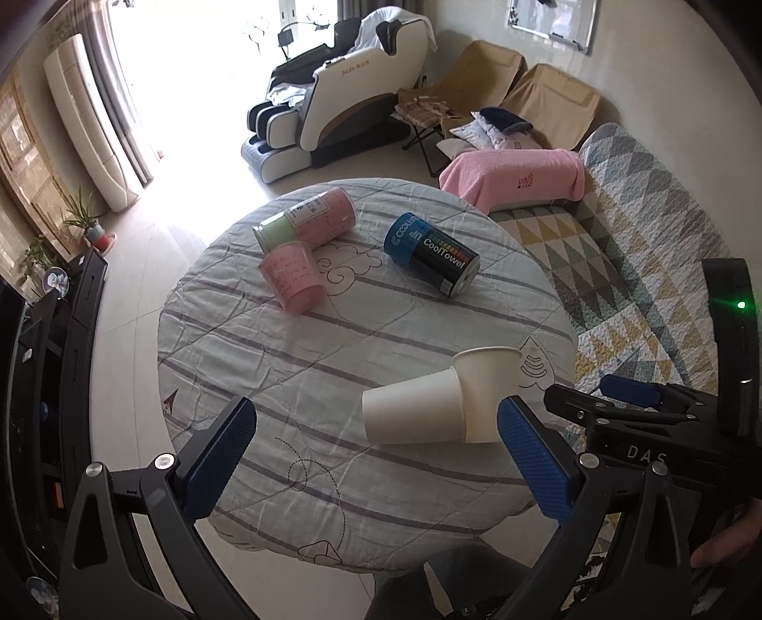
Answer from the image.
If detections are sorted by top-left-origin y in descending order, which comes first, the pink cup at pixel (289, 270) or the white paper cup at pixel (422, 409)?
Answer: the white paper cup
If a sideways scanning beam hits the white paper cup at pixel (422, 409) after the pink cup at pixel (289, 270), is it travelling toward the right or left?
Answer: right
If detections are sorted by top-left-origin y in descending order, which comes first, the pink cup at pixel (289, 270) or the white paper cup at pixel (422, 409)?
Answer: the white paper cup
